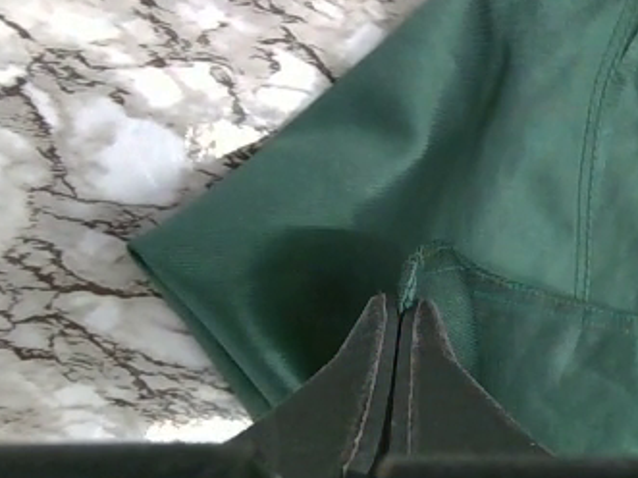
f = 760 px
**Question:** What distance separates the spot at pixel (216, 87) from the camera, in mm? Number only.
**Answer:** 196

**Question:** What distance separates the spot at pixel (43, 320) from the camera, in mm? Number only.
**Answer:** 186

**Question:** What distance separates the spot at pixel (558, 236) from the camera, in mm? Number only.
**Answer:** 242

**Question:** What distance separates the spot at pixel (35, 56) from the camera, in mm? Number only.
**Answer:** 179

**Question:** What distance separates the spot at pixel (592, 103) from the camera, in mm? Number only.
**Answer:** 240

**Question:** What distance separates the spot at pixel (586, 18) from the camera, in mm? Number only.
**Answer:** 230

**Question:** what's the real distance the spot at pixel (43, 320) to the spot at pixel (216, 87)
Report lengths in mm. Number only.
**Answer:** 69

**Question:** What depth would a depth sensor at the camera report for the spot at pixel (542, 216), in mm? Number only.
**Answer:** 238

